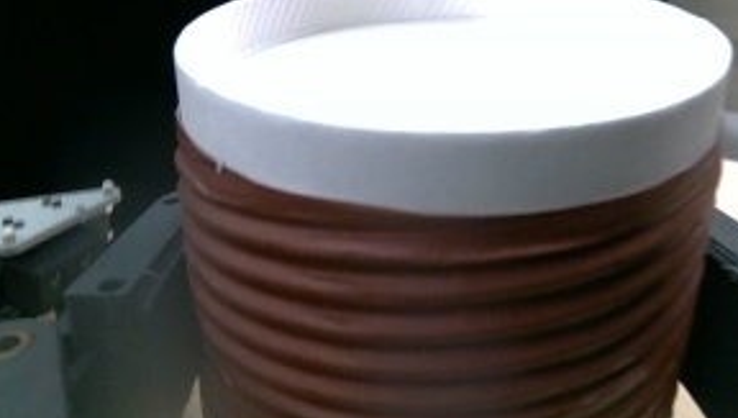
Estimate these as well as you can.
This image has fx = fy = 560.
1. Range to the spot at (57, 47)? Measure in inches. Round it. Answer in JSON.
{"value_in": 44}
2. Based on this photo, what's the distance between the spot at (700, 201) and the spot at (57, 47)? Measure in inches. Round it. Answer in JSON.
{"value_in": 51}
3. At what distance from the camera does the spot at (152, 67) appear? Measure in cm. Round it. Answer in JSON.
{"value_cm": 122}
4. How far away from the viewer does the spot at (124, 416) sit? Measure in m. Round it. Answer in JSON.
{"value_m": 0.07}
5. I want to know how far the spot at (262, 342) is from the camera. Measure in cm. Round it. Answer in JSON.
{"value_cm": 6}
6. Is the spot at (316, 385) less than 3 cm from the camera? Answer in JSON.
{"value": false}
